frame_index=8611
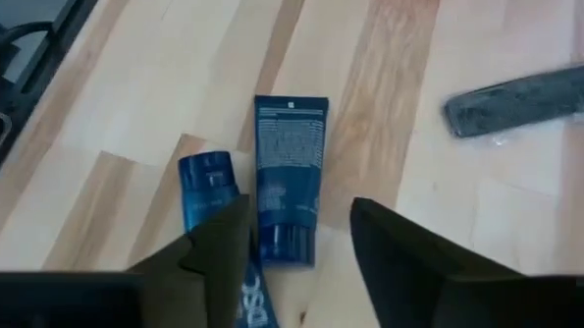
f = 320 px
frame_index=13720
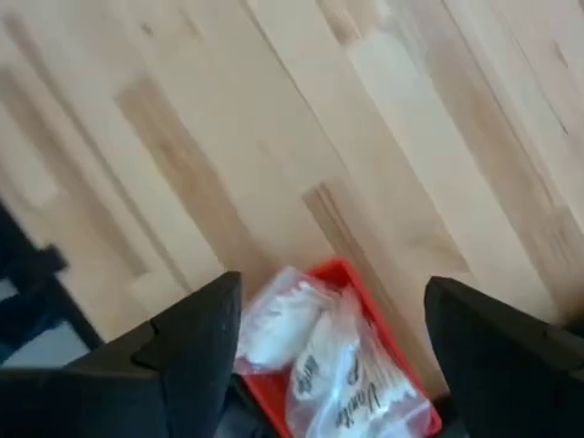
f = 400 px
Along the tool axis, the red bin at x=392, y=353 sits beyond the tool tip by 5.5 inches.
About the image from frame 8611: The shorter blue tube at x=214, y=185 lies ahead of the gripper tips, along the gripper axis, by 1.9 inches.
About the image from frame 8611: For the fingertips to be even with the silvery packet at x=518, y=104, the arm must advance 3.9 inches.
